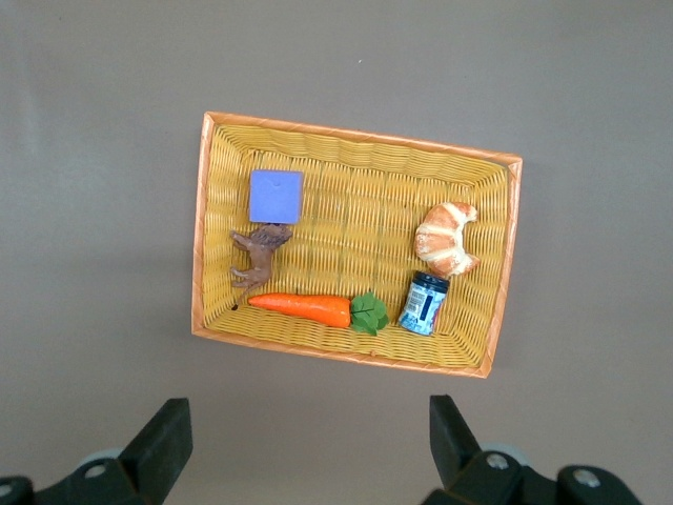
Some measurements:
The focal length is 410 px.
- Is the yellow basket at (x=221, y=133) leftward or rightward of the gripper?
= left
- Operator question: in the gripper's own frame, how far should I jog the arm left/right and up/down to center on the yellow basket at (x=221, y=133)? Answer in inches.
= left: 5.1, up: 6.6
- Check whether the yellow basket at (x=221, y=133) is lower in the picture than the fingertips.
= no
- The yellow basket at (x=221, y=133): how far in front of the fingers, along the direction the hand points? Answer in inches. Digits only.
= 13.9
